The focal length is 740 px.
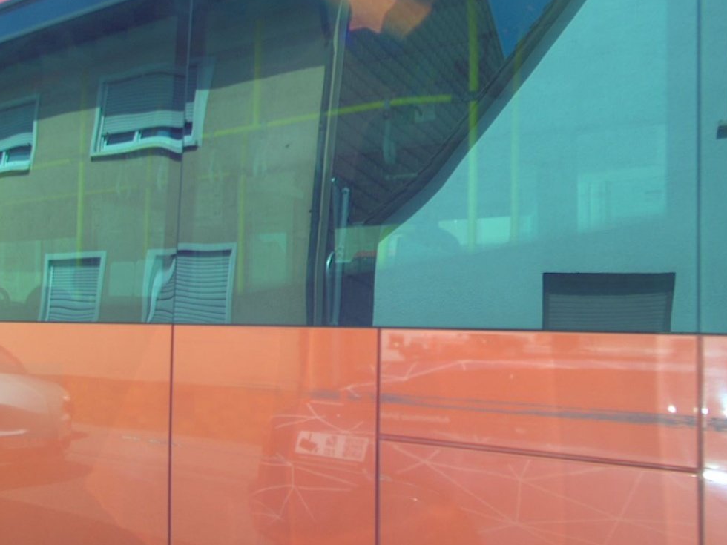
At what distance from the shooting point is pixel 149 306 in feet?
8.31

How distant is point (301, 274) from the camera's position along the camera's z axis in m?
2.27

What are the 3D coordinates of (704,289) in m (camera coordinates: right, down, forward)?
(0.73, 0.04, 1.80)

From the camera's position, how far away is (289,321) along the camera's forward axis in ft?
7.22

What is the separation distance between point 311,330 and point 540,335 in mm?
670

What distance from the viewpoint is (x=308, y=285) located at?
2.22m

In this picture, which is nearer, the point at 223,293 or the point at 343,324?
the point at 343,324

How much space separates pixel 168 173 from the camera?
17.5ft

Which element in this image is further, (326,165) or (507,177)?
(326,165)

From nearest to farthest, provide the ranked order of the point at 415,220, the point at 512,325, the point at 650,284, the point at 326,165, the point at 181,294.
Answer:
1. the point at 650,284
2. the point at 512,325
3. the point at 415,220
4. the point at 326,165
5. the point at 181,294

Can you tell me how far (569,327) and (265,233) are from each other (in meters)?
0.96

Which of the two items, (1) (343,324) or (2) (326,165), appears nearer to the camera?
(1) (343,324)

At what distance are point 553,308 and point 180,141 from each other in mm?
3929

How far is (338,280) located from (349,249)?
3.7 inches

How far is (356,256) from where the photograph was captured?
2178 mm

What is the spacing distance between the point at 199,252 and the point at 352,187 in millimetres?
636

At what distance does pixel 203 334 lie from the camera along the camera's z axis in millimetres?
2376

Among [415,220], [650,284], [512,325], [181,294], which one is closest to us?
[650,284]

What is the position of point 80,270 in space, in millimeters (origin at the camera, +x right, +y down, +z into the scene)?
(-1059, -11, 2653)

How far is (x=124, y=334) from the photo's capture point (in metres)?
2.51

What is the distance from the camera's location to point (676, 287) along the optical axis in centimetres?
180

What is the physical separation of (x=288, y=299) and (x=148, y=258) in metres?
0.53

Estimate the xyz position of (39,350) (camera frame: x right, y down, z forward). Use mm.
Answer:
(-1252, 293, 2702)
